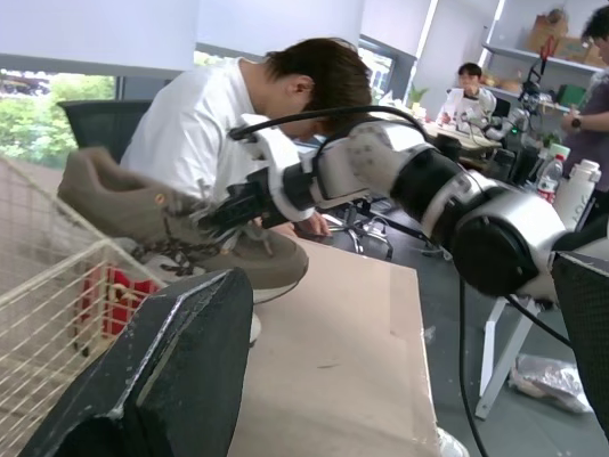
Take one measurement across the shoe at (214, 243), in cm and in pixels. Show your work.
Real size ≈ 23.9 cm
Endpoints: (64, 172), (297, 283)
Size in pixels = sqrt((297 - 64)^2 + (283 - 172)^2) = 258 px
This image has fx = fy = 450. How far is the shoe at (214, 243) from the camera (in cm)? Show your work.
Depth = focal length * real size / size in pixels = 450 * 23.9 / 258 = 41.7 cm
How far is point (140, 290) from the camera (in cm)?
32.9
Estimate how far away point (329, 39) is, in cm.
90.3
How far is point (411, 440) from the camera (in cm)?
36.7
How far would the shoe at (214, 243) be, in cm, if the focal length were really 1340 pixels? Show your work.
Depth = focal length * real size / size in pixels = 1340 * 23.9 / 258 = 124.1 cm
